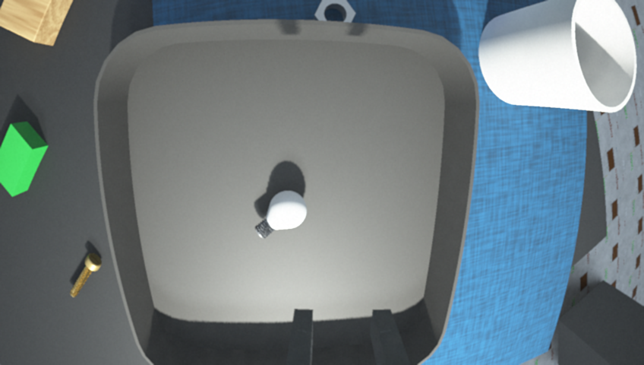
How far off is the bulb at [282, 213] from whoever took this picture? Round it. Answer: Roughly 23 centimetres from the viewpoint.
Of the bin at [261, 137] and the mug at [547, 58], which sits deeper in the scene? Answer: Probably the bin.
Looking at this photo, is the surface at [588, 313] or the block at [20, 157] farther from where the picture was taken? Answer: It's the surface at [588, 313].
